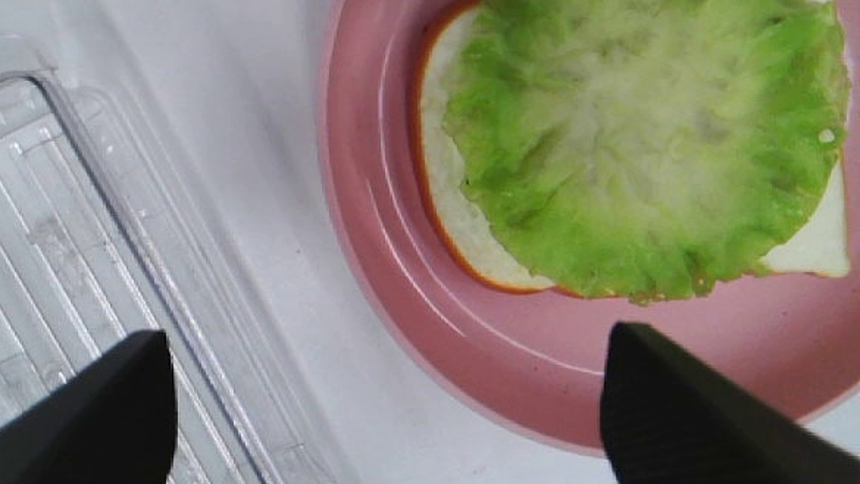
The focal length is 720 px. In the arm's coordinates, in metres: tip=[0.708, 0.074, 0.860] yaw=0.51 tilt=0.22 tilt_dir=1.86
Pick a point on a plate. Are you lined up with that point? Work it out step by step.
Plate: at (522, 358)
Going straight down, the gripper lands at: (364, 239)
Offset right in the picture: about 0.055 m
Offset up in the picture: about -0.045 m
Picture right, in the arm's axes = (cos(yaw), sin(yaw)) = (cos(0.51), sin(0.51)) = (0.873, 0.488)
Picture up, in the arm's axes = (-sin(yaw), cos(yaw)) = (-0.488, 0.873)
Move = offset right * picture right + offset up * picture up = 0.055 * (0.873, 0.488) + (-0.045) * (-0.488, 0.873) = (0.070, -0.012) m
New position = tip + move = (0.708, 0.074) + (0.070, -0.012) = (0.778, 0.062) m
Distance to move = sqrt(0.070^2 + (-0.012)^2) = 0.071 m
Lined up (within 0.02 m)? 0.071 >= 0.02, so no
